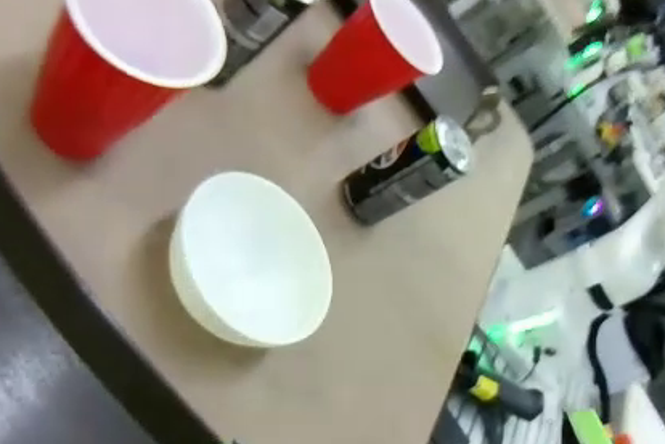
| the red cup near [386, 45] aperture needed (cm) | 7 |
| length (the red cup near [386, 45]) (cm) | 12 |
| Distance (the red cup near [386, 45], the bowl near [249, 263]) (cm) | 21 |
